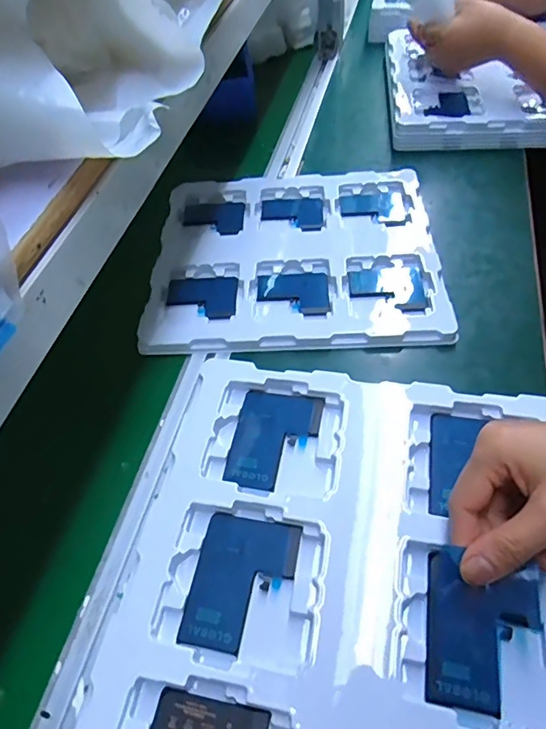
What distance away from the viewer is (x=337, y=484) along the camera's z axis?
0.327 metres

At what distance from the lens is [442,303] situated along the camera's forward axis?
495 millimetres

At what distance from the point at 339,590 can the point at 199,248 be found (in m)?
0.416

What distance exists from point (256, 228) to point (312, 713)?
0.486m

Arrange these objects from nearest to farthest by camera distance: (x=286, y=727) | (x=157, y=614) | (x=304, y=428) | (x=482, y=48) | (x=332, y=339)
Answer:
(x=286, y=727) → (x=157, y=614) → (x=304, y=428) → (x=332, y=339) → (x=482, y=48)

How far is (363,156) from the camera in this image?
687 millimetres

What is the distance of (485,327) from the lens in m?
0.486

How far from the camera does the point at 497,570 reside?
25.9 cm

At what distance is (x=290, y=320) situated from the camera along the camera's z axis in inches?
19.90

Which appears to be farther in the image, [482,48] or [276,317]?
[482,48]

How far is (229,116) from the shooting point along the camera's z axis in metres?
0.718

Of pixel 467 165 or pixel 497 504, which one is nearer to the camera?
pixel 497 504

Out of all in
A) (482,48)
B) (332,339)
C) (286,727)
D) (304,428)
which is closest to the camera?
(286,727)

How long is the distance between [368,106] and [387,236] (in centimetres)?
32.6

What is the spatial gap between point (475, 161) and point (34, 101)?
574 millimetres

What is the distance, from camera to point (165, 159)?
0.379 metres

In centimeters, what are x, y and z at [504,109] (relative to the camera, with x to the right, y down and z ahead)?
(29.9, -32.9, 63.4)

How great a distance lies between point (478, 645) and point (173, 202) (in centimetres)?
55.8

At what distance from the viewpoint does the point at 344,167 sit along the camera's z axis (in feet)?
2.231

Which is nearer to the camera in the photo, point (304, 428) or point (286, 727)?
point (286, 727)

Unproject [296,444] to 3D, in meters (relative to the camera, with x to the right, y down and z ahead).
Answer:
(0.017, 0.059, 0.359)

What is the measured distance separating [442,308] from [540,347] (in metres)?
0.097

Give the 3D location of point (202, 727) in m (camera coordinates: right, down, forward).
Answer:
(-0.037, 0.191, 0.260)
